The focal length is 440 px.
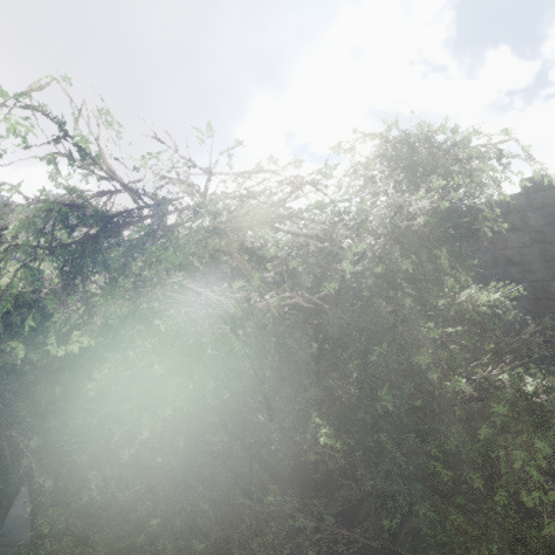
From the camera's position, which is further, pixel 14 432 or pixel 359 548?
pixel 359 548

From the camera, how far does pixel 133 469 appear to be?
5157mm

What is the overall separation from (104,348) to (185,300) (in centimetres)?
301

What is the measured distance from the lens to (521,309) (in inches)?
490

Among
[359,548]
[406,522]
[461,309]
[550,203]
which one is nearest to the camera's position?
[359,548]

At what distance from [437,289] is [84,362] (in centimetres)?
472

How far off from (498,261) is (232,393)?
431 inches

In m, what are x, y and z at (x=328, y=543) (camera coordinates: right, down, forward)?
(0.56, 3.18, 5.58)

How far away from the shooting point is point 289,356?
3233 millimetres

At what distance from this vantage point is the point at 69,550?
555 cm

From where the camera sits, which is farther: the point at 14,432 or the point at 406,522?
the point at 406,522

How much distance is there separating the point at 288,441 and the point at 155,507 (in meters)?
1.70

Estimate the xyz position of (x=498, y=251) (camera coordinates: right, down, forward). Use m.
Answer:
(6.04, -0.78, 12.91)

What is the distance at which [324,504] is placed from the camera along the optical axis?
6264 millimetres

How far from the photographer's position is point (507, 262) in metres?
12.7

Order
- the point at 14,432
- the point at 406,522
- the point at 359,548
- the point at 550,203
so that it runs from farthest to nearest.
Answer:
the point at 550,203 → the point at 406,522 → the point at 359,548 → the point at 14,432

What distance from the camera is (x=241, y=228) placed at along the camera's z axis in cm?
295

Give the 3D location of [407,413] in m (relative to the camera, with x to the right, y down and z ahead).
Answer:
(1.34, 1.42, 4.94)

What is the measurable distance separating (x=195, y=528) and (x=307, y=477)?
82.8 inches

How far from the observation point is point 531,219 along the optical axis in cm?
1235

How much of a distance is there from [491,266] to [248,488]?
9.65 m

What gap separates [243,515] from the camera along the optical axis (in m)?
4.99

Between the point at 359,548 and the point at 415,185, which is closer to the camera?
the point at 415,185
